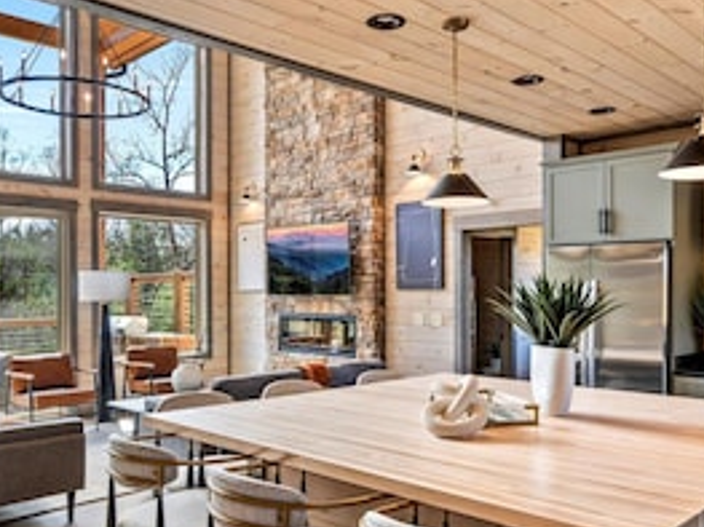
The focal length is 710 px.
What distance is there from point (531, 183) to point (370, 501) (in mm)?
4624

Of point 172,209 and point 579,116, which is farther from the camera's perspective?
point 172,209

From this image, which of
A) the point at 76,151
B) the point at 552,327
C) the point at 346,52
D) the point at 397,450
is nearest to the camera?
the point at 397,450

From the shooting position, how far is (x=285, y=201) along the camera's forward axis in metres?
8.03

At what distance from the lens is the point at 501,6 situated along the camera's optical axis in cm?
290

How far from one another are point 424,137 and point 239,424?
494 centimetres

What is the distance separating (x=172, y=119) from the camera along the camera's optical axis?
28.5ft

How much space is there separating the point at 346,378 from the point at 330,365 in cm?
45

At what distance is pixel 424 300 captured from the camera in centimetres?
678

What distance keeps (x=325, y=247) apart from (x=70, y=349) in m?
2.91

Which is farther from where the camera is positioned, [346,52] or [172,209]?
[172,209]

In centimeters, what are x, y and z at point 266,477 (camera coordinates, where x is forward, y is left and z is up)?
(264, 32, -81)

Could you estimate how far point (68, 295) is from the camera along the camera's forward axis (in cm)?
753

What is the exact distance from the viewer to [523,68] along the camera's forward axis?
368 centimetres

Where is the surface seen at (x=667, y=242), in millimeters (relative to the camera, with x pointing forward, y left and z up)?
(4364, -1946, 120)

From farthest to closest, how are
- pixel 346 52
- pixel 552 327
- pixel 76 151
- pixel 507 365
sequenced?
1. pixel 76 151
2. pixel 507 365
3. pixel 346 52
4. pixel 552 327

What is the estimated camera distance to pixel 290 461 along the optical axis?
194cm

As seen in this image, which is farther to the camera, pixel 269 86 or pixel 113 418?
pixel 269 86

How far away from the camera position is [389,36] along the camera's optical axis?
10.7ft

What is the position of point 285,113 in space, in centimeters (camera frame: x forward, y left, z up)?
(813, 75, 167)

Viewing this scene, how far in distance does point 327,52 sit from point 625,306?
252 centimetres

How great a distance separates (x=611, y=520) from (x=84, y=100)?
299 inches

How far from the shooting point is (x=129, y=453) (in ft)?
7.00
